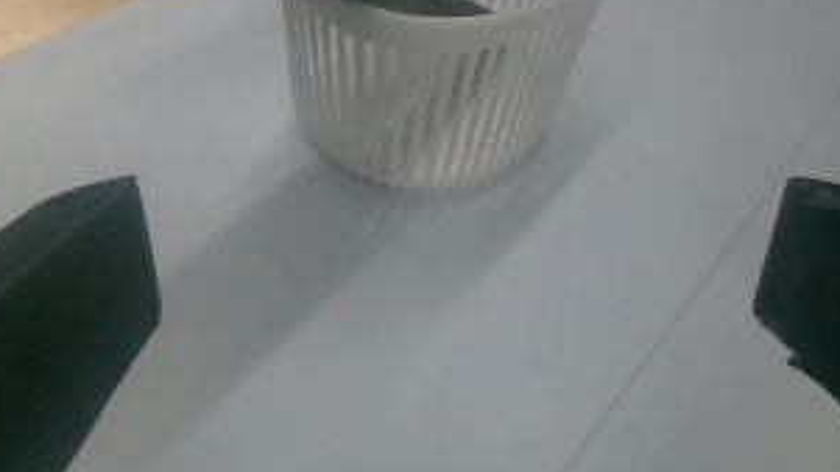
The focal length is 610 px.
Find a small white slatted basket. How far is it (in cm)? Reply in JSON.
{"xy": [425, 93], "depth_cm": 20.5}
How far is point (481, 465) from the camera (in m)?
0.204
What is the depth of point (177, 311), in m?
0.220
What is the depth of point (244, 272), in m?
0.232
